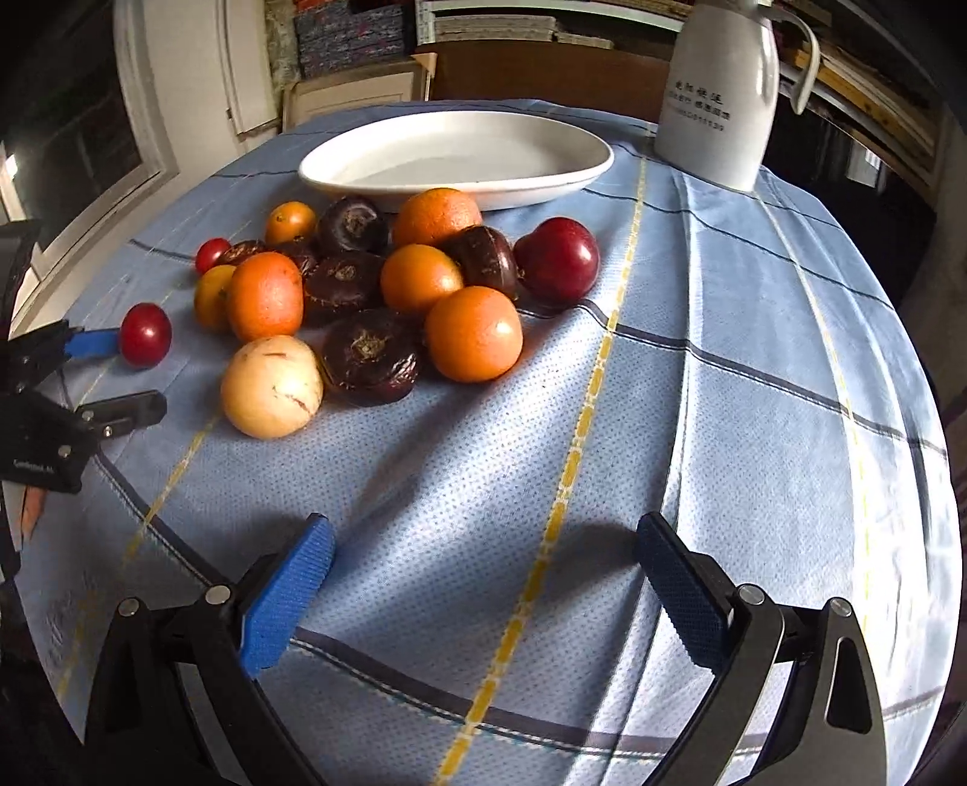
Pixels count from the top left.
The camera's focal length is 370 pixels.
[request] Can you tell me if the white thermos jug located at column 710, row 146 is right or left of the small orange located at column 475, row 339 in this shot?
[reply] Right
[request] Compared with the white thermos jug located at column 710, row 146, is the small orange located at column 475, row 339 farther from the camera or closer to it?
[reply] Closer
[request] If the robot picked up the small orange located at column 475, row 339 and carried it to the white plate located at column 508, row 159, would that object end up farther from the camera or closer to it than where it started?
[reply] Farther
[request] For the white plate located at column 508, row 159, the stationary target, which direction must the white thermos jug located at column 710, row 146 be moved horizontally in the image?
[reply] Left
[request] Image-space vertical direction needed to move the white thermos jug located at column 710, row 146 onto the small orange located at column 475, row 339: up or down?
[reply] Down
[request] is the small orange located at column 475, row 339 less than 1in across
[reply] No
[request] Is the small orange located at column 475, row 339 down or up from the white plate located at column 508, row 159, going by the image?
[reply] Down
